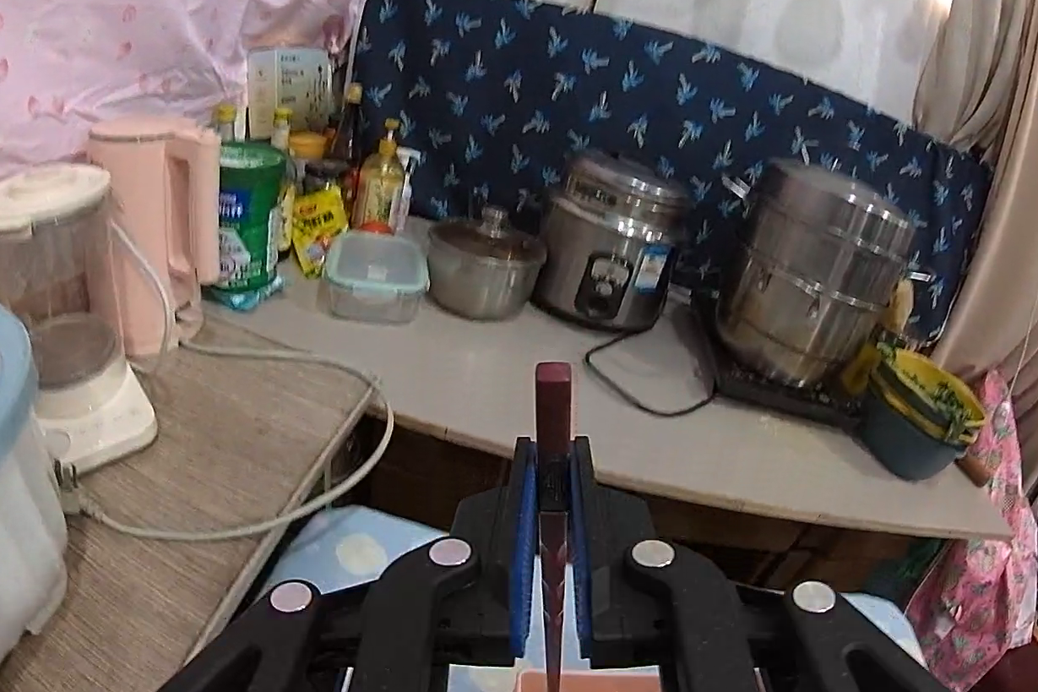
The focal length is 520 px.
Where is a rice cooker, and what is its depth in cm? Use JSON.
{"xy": [614, 231], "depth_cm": 77.8}
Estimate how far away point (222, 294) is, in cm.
60.9
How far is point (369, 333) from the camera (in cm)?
67.8
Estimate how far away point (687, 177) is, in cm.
100.7
